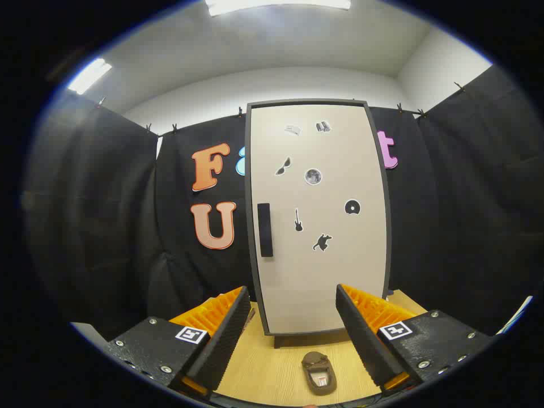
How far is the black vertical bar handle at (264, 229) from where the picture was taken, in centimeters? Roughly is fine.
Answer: About 44 cm from the camera.
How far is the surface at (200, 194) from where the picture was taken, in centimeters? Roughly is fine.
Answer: About 113 cm from the camera.
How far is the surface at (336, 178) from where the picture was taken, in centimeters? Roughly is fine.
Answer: About 44 cm from the camera.
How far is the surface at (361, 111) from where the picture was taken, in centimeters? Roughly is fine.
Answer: About 44 cm from the camera.
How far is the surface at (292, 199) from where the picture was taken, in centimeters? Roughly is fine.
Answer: About 45 cm from the camera.
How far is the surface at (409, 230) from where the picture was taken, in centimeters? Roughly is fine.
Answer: About 92 cm from the camera.
